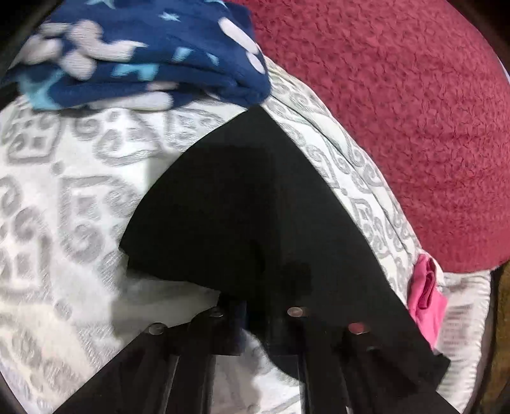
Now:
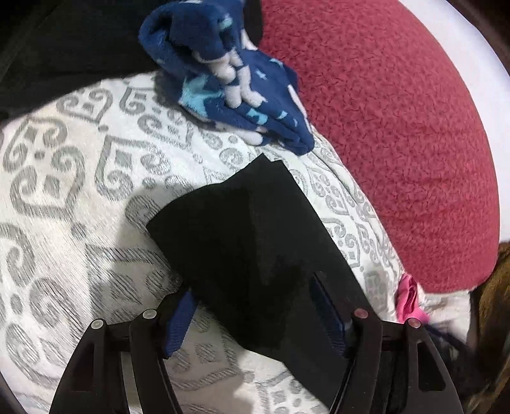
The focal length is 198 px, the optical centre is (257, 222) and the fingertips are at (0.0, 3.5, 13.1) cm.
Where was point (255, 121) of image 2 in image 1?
[136, 79]
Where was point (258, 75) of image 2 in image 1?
[163, 19]
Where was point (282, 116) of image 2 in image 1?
[182, 56]
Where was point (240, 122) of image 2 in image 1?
[110, 91]
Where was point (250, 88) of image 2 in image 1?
[105, 42]
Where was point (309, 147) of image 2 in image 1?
[261, 92]
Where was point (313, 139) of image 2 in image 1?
[271, 81]
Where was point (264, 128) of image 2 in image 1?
[166, 82]
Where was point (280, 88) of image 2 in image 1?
[202, 23]
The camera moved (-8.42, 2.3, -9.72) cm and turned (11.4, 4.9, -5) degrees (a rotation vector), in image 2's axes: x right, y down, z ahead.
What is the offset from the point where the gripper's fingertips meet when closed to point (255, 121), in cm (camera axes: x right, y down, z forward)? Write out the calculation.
Match in image 1: (136, 79)
Lens distortion: too large to triangulate
Depth by eye ≈ 20.0 cm
Right of the camera ≈ -0.2 cm
Down from the camera ≈ -11.3 cm
From the fingertips = (right, down, depth) - fingertips = (-0.2, -11.3, 20.0) - (0.0, 3.5, 13.1) = (-0.2, -14.8, 6.9) cm
Between the fingers? no
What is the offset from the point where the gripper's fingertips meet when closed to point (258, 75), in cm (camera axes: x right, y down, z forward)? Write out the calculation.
Match in image 1: (163, 19)
Lens distortion: too large to triangulate
Depth by eye ≈ 21.4 cm
Right of the camera ≈ 0.1 cm
Down from the camera ≈ -19.9 cm
From the fingertips = (right, down, depth) - fingertips = (0.1, -19.9, 21.4) - (0.0, 3.5, 13.1) = (0.1, -23.4, 8.3) cm
Between the fingers? no
